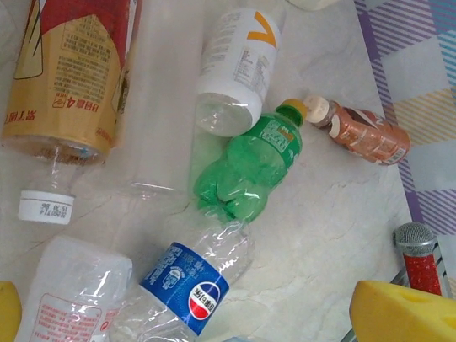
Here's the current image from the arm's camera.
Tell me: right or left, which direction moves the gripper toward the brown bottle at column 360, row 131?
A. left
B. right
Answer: B
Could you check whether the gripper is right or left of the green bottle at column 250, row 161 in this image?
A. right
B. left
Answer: B
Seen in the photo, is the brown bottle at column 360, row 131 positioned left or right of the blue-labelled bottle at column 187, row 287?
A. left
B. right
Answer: B
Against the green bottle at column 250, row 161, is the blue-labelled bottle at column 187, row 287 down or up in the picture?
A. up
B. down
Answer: B
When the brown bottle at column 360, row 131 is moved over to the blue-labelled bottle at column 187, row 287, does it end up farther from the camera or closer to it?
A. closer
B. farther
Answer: A
